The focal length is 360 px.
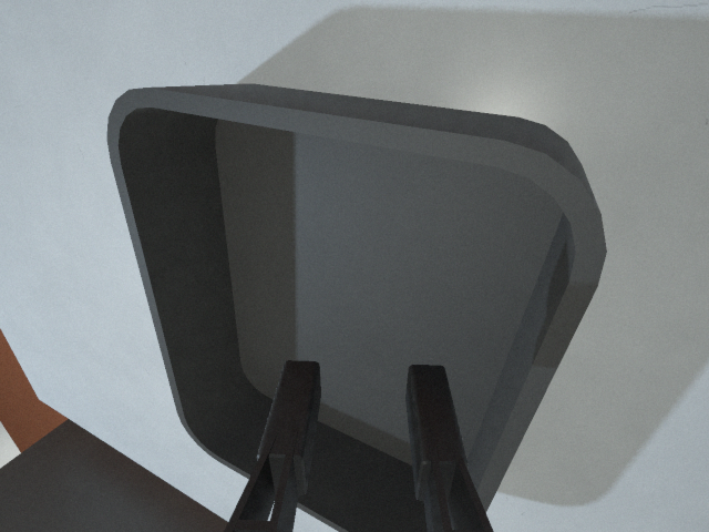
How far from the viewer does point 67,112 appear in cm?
26.3

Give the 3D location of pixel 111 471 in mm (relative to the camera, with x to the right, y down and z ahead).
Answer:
(-420, 355, 622)

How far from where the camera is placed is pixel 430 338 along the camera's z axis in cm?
20.7

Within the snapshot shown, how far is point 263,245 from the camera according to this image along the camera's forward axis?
23.2 cm

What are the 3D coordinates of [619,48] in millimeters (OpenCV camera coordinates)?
(91, -74, 123)

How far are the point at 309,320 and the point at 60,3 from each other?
9.81 inches

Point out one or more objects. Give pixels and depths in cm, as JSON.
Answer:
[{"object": "bin", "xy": [353, 273], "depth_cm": 21.0}]

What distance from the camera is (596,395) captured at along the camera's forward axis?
0.18 m

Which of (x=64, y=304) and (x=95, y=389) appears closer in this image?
(x=64, y=304)

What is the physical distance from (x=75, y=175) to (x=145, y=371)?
21.6 cm

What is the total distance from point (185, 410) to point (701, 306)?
294 millimetres

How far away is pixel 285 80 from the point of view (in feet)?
0.59

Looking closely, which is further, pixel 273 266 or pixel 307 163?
pixel 273 266

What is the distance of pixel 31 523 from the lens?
0.55m

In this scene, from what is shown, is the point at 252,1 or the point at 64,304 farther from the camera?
the point at 64,304

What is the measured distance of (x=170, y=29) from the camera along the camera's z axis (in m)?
0.20

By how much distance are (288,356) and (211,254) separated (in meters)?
0.09

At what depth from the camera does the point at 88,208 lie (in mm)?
306
